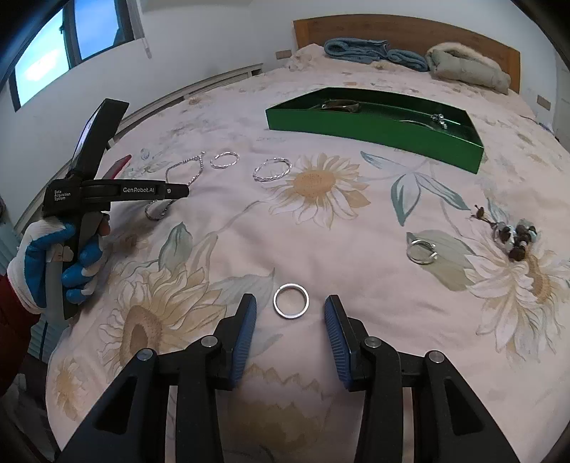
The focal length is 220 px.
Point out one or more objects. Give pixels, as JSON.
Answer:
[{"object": "dark red sleeve", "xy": [14, 338]}, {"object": "ring", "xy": [291, 301]}]

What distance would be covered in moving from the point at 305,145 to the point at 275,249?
0.519 ft

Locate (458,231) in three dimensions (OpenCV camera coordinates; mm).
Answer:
(125, -9, 128)

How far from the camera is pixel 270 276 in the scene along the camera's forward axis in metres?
0.133

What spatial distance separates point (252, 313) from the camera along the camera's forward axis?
0.109m

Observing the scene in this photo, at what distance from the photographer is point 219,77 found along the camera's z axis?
4.437 ft

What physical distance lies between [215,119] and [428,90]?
2.256 ft

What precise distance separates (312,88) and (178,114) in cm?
48.1

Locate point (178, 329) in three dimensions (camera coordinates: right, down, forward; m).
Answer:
(-0.068, 0.053, 0.115)

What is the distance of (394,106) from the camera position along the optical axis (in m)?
0.340

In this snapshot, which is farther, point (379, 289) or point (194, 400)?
point (379, 289)

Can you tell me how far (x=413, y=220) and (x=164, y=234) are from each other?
0.701 feet

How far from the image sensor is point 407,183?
0.552 ft

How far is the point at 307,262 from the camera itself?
13.5 centimetres

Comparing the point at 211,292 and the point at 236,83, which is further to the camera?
the point at 236,83

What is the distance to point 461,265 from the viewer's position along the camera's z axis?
111 millimetres

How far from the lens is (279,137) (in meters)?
0.276

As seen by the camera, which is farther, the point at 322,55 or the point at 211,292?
the point at 322,55
